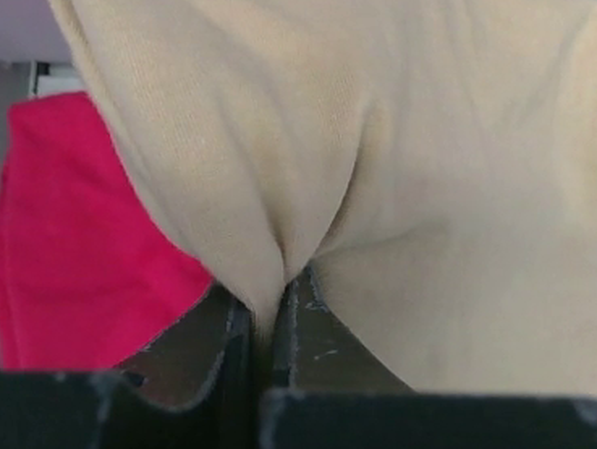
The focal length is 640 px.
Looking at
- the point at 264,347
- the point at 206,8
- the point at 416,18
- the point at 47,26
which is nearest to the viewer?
the point at 264,347

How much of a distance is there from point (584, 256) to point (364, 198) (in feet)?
0.382

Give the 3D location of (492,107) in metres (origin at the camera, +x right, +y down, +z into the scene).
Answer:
(0.072, -0.043, 0.233)

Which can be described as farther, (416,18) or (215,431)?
(416,18)

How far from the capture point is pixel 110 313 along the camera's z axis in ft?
0.986

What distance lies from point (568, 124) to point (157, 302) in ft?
0.638

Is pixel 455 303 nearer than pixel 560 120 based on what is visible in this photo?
Yes

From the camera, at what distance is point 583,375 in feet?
0.821

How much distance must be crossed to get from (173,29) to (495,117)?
5.12 inches

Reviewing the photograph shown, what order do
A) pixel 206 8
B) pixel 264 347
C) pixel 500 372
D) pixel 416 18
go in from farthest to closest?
pixel 500 372 → pixel 416 18 → pixel 206 8 → pixel 264 347

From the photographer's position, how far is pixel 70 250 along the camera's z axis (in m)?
0.307

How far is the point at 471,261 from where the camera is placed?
9.10 inches

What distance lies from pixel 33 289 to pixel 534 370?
22.7cm

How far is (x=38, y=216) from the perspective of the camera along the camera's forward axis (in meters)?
0.310

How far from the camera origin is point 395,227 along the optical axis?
0.680ft

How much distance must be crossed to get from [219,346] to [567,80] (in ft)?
0.677

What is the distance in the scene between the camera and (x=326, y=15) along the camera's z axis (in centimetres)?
19.1

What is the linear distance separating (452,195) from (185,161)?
4.55 inches

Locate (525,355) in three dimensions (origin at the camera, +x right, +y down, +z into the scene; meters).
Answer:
(0.086, 0.049, 0.241)

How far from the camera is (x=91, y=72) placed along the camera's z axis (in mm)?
152

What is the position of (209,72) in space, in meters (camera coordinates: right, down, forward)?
(-0.022, -0.038, 0.157)

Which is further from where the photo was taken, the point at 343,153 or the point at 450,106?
the point at 450,106

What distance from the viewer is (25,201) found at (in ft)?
1.019
